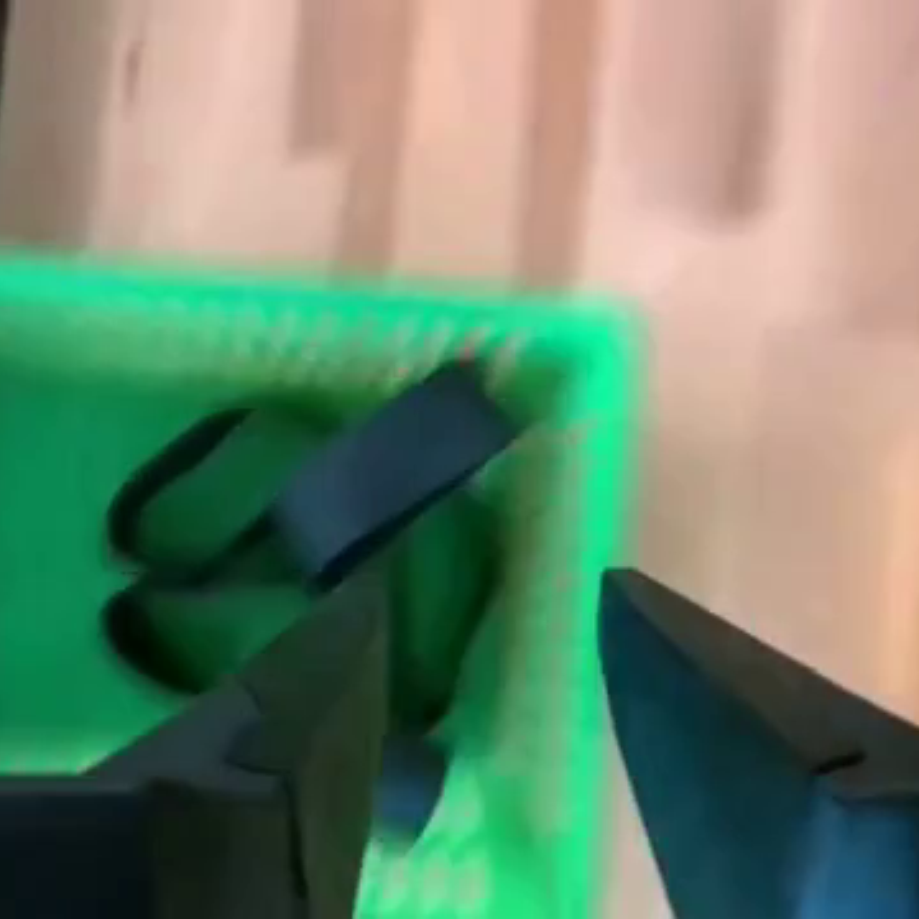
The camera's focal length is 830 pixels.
Input: am i left of the green basket near 156,496
Answer yes or no.
Output: No.
Input: Along the line the hand is pointing, how far ahead of the fingertips does the green basket near 156,496 lie? Roughly is fine.
Output: 7 centimetres.
